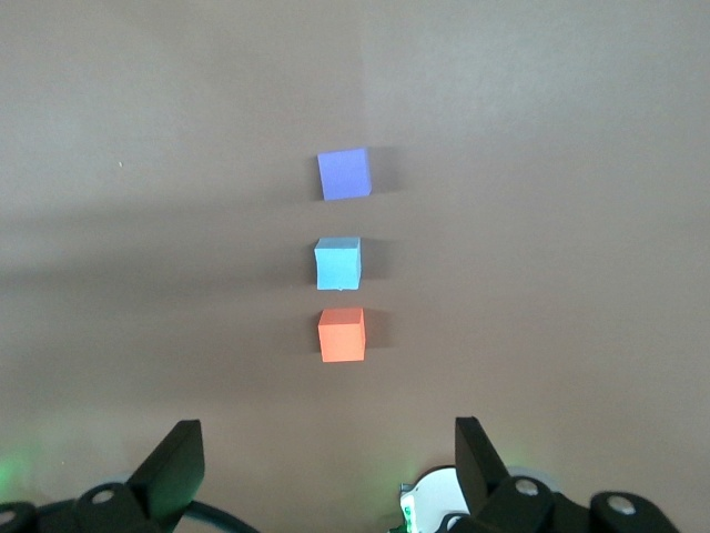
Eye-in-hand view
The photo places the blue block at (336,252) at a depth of 588 mm.
